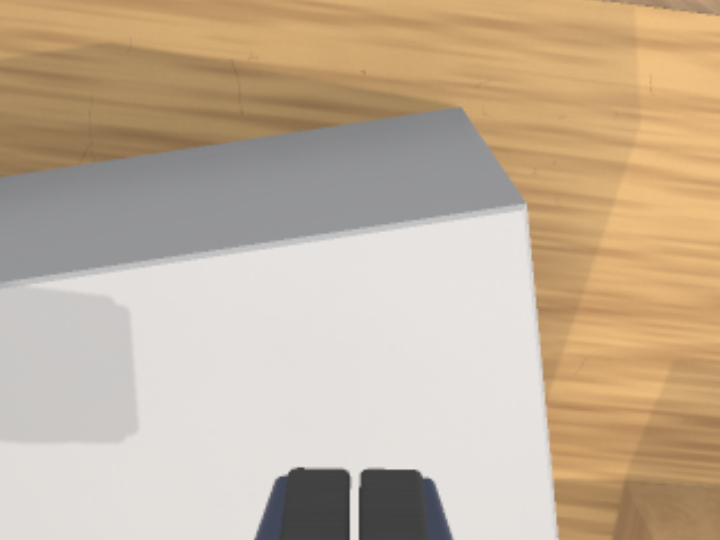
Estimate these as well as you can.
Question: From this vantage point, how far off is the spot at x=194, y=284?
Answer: 15.1 centimetres

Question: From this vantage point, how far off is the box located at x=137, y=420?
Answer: 16.0 centimetres

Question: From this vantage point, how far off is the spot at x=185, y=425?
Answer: 16.1 centimetres

